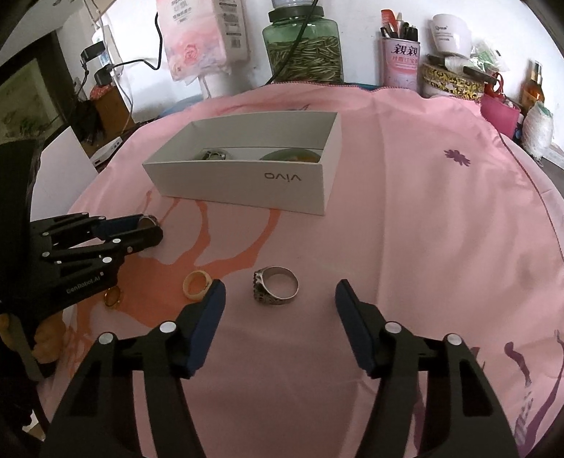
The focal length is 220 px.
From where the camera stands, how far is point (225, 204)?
195mm

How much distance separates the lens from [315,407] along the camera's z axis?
0.085 m

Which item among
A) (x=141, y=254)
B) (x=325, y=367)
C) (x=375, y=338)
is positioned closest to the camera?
(x=375, y=338)

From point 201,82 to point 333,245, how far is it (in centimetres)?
38.1

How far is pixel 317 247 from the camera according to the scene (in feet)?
0.489

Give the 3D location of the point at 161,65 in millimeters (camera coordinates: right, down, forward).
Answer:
(-301, -412, 383)

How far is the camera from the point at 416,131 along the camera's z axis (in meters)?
0.224

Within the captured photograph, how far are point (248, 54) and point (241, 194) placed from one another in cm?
34.4

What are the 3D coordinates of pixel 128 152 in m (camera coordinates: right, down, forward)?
(-0.299, -0.150, 0.341)

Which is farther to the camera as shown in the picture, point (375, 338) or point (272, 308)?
point (272, 308)

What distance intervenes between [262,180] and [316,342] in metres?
0.113

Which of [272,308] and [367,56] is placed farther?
[367,56]

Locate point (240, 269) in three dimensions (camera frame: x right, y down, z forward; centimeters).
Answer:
(-2.8, 2.8, 14.9)

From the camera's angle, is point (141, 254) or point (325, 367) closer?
point (325, 367)

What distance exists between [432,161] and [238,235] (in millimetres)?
205

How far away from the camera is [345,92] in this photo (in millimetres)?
273

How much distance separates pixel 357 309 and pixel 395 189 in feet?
0.427

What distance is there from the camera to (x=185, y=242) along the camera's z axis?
175 millimetres

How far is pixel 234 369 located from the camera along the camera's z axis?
105 mm

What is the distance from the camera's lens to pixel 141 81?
1.424 ft

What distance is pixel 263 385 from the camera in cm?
9.8

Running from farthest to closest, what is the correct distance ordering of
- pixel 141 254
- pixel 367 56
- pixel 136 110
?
1. pixel 136 110
2. pixel 367 56
3. pixel 141 254
